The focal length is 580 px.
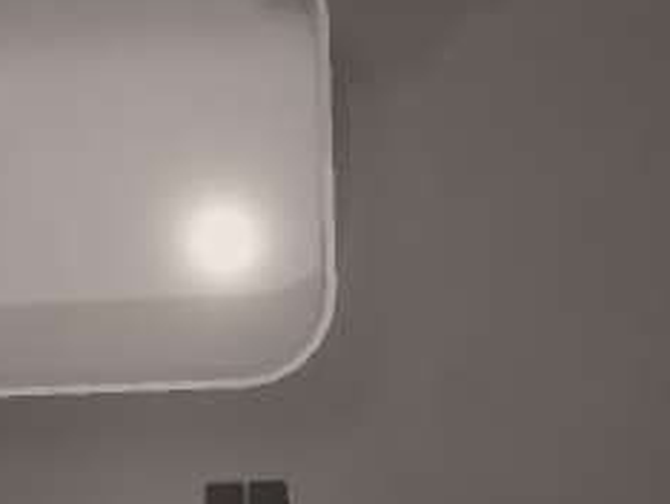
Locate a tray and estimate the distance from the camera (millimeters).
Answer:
(55,158), 258 millimeters

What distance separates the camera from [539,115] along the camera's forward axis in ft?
0.944

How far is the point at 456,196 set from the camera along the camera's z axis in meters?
0.283

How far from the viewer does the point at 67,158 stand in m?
0.259

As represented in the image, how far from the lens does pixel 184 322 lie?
0.865 feet

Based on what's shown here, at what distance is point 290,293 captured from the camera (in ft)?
0.886
